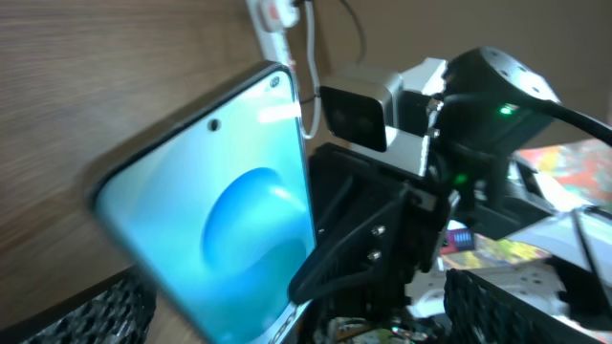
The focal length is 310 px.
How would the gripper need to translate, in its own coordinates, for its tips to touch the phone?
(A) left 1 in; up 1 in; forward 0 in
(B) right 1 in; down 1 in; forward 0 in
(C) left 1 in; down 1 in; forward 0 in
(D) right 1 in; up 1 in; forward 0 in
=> (A)
